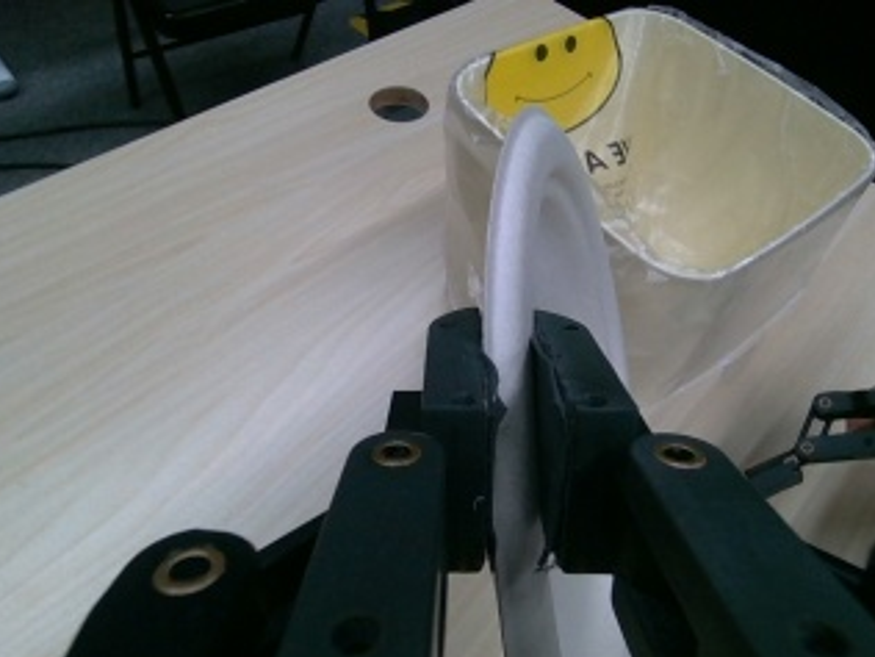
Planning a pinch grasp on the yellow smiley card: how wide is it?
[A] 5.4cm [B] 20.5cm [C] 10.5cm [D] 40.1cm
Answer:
A
